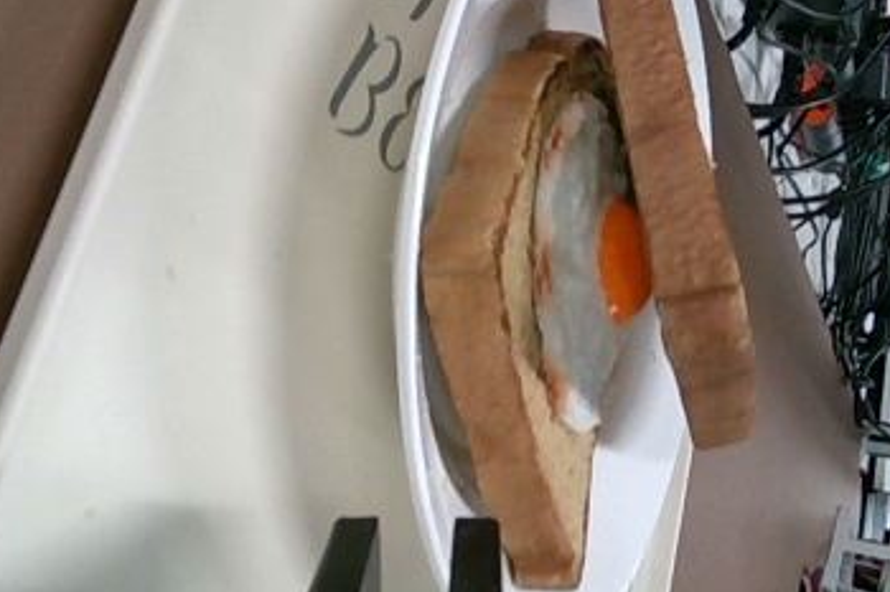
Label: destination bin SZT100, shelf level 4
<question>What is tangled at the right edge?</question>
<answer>Black cables</answer>
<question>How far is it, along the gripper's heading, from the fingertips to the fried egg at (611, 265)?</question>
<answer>9.9 cm</answer>
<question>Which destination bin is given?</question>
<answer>SZT100</answer>
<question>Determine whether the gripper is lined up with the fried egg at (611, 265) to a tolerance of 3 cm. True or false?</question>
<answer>False</answer>
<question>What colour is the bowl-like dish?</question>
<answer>White</answer>
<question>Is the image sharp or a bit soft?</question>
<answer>A bit soft</answer>
